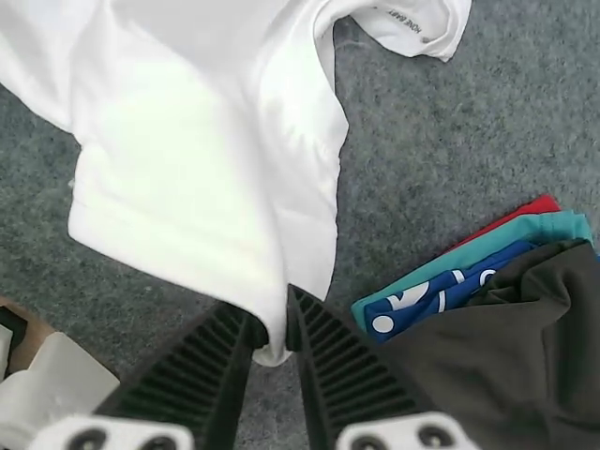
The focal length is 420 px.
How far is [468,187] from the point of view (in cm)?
29.5

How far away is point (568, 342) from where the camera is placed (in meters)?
0.247

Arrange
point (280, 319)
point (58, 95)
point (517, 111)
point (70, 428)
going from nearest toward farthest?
point (70, 428), point (280, 319), point (58, 95), point (517, 111)

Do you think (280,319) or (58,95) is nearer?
(280,319)

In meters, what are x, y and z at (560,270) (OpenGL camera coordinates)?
(0.145, -0.027, -0.234)

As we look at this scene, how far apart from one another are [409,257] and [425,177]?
54mm

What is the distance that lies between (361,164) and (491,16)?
0.143 metres

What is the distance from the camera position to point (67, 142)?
201 millimetres

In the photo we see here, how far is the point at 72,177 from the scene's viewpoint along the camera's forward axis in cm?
20.4

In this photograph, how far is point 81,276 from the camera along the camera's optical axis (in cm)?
21.0

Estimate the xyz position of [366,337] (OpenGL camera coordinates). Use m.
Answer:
(0.017, -0.028, -0.104)

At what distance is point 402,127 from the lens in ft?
0.884

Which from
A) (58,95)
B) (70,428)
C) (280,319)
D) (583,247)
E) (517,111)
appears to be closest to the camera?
(70,428)

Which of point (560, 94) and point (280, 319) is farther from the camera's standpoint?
point (560, 94)

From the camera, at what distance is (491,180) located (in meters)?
0.304

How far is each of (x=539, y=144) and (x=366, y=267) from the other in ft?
0.555

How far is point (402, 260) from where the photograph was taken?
0.922 feet

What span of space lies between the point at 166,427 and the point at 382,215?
21.5cm

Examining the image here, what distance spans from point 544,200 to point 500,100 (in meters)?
0.078

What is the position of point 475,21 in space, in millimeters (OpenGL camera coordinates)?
(120, 134, -285)

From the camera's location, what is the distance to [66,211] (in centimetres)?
20.4

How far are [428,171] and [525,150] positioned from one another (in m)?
0.090
